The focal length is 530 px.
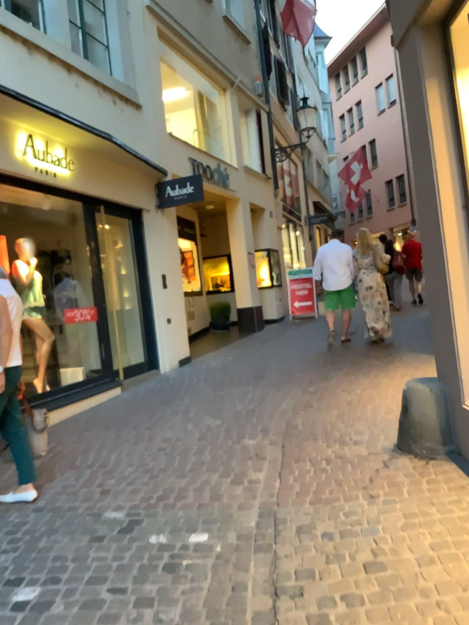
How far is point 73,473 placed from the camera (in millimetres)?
3727

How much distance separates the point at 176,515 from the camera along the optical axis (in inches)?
116

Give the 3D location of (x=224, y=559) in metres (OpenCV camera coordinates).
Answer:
(-0.04, 1.19, 2.46)

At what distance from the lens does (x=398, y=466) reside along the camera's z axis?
3248mm

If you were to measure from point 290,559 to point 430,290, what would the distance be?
189cm

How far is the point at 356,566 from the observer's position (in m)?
2.27

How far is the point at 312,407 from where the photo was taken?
4828mm

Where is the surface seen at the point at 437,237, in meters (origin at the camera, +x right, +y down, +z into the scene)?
(1.26, -0.42, 3.24)

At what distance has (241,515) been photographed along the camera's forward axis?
2.89 meters

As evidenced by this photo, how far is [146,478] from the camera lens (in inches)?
139

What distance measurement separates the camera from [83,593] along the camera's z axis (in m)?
2.26

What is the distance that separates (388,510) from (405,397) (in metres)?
0.93

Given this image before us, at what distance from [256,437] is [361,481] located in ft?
4.00

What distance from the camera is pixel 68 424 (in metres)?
4.99

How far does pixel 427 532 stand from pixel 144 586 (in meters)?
1.32

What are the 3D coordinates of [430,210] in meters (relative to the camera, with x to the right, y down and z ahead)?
(1.20, -0.58, 3.20)
